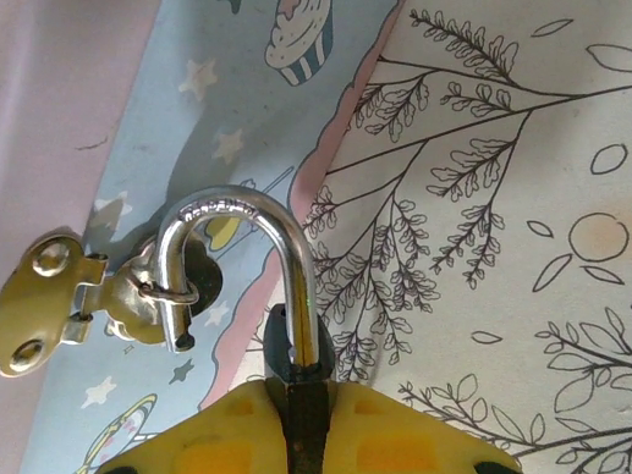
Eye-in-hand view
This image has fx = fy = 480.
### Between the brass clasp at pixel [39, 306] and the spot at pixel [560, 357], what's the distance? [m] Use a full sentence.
Measured point to point, the brass clasp at pixel [39, 306] and the spot at pixel [560, 357] are 0.088 m apart.

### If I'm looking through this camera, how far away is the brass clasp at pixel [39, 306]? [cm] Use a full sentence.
The brass clasp at pixel [39, 306] lies at roughly 6.3 cm from the camera.

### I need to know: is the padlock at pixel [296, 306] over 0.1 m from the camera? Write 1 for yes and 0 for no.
0

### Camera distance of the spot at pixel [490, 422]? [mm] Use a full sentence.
Along the camera's viewing axis, the spot at pixel [490, 422] is 97 mm out.

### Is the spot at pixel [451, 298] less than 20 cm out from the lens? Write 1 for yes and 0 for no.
1

